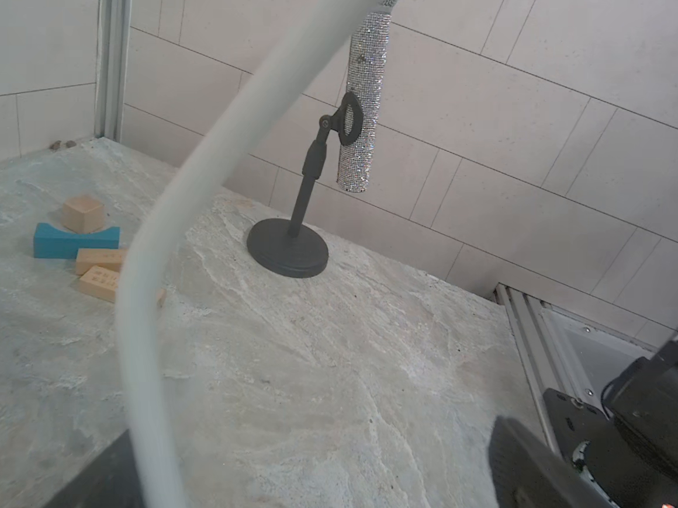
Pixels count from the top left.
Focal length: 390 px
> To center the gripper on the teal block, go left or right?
left
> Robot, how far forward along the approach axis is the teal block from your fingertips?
approx. 10.6 inches
